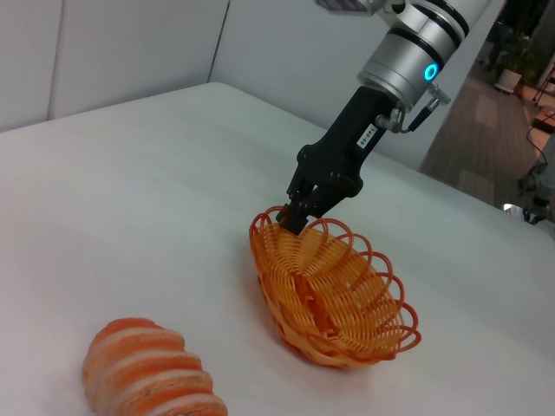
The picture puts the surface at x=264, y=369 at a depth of 14.4 in.
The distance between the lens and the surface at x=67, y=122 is 23.3 in.
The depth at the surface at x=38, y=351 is 12.6 in.
